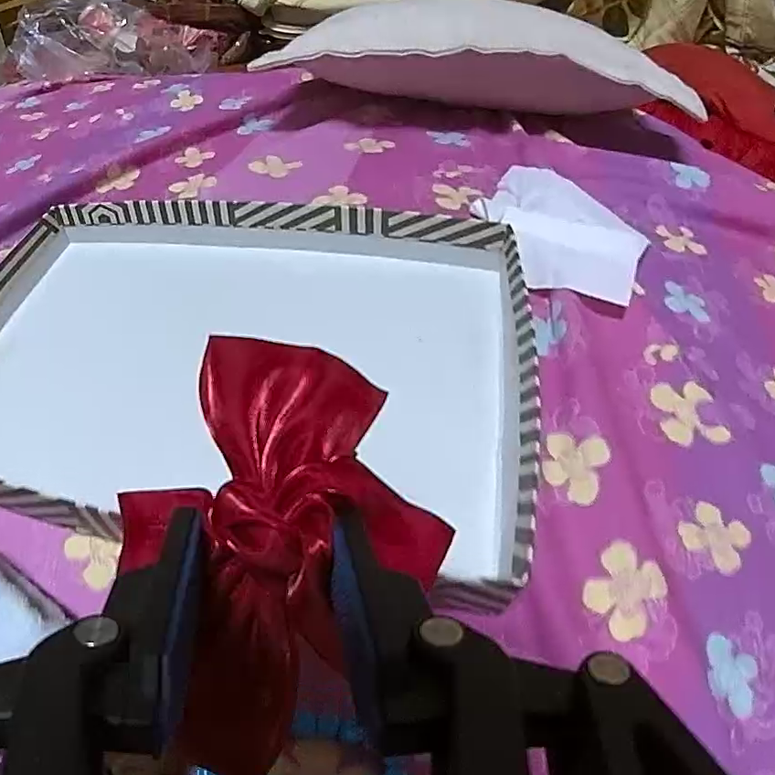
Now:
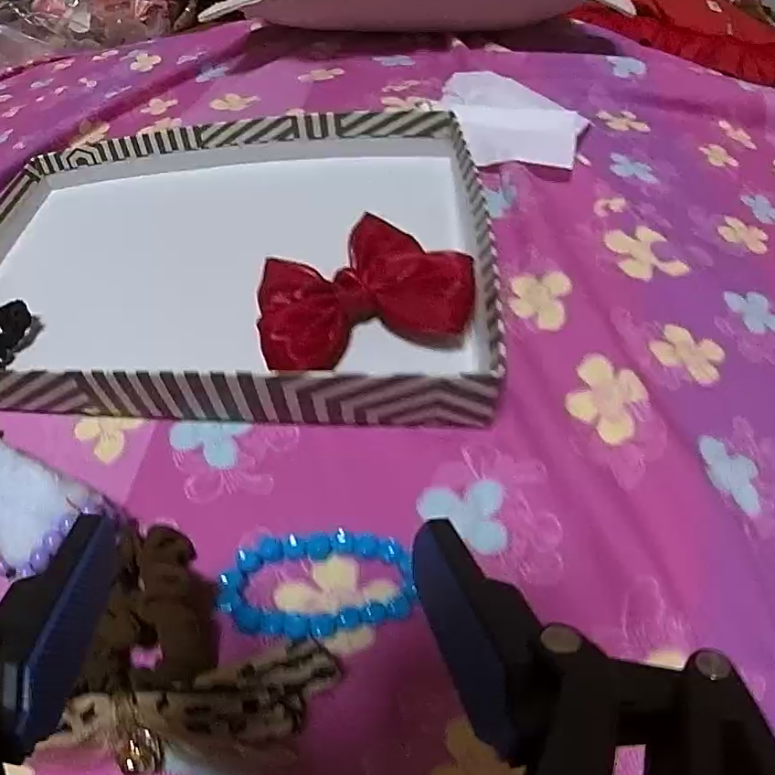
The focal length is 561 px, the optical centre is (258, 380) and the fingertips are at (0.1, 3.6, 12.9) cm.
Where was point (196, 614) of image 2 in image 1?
out of view
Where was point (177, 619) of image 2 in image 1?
out of view
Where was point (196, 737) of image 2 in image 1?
out of view
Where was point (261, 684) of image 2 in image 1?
out of view
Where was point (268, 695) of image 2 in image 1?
out of view
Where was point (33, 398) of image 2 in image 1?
[24, 506]
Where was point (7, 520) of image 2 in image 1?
out of view
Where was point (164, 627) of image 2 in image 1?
out of view
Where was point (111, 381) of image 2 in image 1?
[103, 516]
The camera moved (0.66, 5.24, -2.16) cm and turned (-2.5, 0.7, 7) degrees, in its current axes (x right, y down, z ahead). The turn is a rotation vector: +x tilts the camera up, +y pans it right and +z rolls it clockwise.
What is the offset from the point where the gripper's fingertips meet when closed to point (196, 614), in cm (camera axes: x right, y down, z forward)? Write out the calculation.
Same point in image 1: out of view, so can't triangulate
Depth by eye ~ 18.2 cm
Right of the camera ~ -2.2 cm
Down from the camera ~ 8.1 cm
Offset = (right, down, depth) - fingertips = (-2.2, 8.1, 18.2) - (0.1, 3.6, 12.9) = (-2.3, 4.5, 5.3) cm
Between the fingers? no
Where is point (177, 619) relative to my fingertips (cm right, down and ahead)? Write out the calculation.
Same point in image 1: out of view, so can't triangulate
Depth by eye ~ 17.9 cm
Right of the camera ~ -2.8 cm
Down from the camera ~ 8.2 cm
Offset = (right, down, depth) - fingertips = (-2.8, 8.2, 17.9) - (0.1, 3.6, 12.9) = (-2.9, 4.6, 5.0) cm
Between the fingers? no
